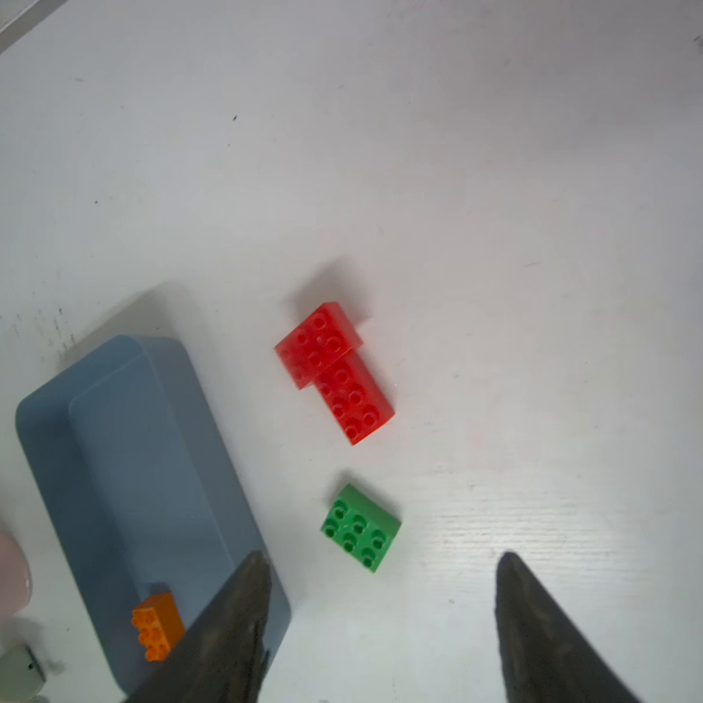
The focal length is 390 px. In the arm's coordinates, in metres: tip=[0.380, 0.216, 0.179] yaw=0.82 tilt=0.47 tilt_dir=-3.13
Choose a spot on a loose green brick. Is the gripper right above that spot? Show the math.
Loose green brick: pixel (362, 525)
Where the gripper would land: (466, 399)
Offset right in the image ≈ -0.064 m
Offset up in the image ≈ -0.084 m
Image right, in the arm's axes = (cos(yaw), sin(yaw)) = (cos(0.82), sin(0.82)) = (0.682, 0.731)
Image up, in the arm's axes = (-sin(yaw), cos(yaw)) = (-0.731, 0.682)
Move = offset right * image right + offset up * image up = -0.064 * (0.682, 0.731) + (-0.084) * (-0.731, 0.682) = (0.018, -0.104) m
New position = tip + move = (0.380, 0.216) + (0.018, -0.104) = (0.398, 0.112) m
Length of the move = sqrt(0.018^2 + (-0.104)^2) = 0.106 m
Lined up (within 0.02 m)? 0.106 >= 0.02, so no
